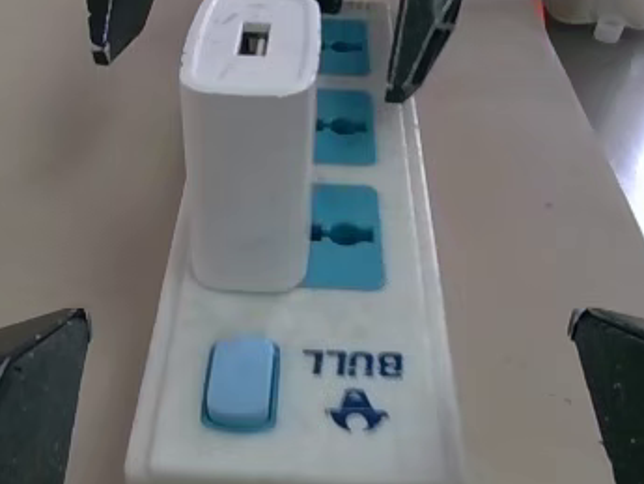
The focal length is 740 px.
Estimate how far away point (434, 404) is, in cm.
12.6
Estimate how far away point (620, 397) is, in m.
0.090
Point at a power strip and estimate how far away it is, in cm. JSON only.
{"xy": [351, 460], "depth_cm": 11.9}
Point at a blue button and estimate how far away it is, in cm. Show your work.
Location: (243, 367)
Edge pixels: (206, 384), (277, 384)
Apparent span = 277 − 206 = 71 px
Physical span ≈ 1.2 cm
Depth = focal length × physical span / apparent span = 740 × 1.2 / 71 = 12.5 cm
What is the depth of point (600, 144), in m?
0.234
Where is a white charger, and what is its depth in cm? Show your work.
Location: (251, 55)
Edge pixels: (185, 141), (312, 141)
Apparent span = 312 − 185 = 127 px
Physical span ≈ 2.0 cm
Depth = focal length × physical span / apparent span = 740 × 2.0 / 127 = 11.7 cm
